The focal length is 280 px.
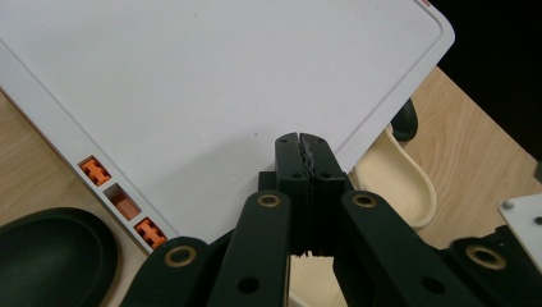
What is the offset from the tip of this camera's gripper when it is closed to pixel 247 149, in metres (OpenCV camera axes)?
(-0.020, -0.004, 0.002)

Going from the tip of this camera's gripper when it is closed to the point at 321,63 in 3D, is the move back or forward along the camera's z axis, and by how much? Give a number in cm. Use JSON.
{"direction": "forward", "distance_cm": 3.4}

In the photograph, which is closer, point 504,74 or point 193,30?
point 193,30

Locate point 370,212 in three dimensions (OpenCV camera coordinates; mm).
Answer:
(24, 14, 67)

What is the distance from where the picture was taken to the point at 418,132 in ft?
1.316

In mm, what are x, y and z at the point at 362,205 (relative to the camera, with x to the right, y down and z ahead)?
(23, 13, 71)

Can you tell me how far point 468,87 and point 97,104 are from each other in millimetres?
653

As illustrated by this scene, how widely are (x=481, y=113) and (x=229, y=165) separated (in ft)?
1.740

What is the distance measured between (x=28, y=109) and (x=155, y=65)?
45mm

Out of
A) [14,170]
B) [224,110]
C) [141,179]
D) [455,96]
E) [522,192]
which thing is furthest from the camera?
[455,96]

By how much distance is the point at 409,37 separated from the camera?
18.1cm

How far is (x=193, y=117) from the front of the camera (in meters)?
0.111

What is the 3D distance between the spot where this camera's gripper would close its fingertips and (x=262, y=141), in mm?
16

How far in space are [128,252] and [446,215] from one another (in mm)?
365

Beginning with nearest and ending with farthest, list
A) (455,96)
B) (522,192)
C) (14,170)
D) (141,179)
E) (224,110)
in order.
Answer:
(141,179)
(224,110)
(14,170)
(522,192)
(455,96)

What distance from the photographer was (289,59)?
14.0 cm

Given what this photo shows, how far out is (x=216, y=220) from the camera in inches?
3.83

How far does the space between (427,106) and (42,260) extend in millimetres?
493

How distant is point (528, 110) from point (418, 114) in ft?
0.827

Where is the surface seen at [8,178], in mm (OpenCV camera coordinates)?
(-215, 20, 225)

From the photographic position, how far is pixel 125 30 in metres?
0.117

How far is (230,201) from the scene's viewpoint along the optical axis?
102 millimetres

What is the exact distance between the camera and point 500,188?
407 millimetres

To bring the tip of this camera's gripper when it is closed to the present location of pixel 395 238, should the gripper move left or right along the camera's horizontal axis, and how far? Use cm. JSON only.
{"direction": "right", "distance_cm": 1.7}

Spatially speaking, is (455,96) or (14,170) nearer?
(14,170)

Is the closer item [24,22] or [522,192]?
[24,22]

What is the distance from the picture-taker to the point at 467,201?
1.231 ft
